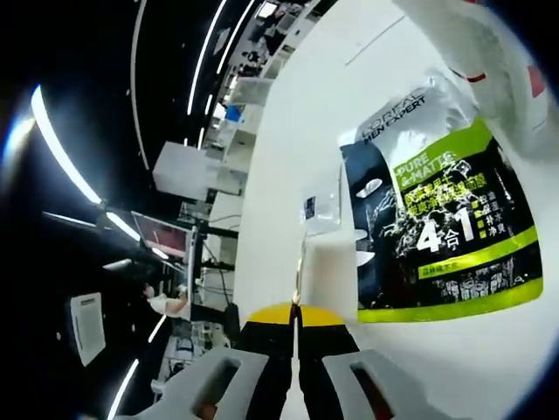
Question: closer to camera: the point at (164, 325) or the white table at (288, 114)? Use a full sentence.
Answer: Comparing the point at (164, 325) and the white table at (288, 114), the smaller distance from the camera belongs to the white table at (288, 114).

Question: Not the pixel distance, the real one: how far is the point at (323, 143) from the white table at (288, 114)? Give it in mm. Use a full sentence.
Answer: Measured in 3D, the distance from the point at (323, 143) to the white table at (288, 114) is 207 millimetres.

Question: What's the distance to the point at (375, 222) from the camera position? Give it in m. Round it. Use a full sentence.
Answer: The point at (375, 222) lies at roughly 0.12 metres from the camera.

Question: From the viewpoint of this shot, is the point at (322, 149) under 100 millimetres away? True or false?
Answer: False

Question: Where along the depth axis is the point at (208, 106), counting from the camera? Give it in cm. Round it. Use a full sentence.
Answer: From the lens, the point at (208, 106) is about 429 centimetres away.

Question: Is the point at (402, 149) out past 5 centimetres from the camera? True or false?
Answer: True

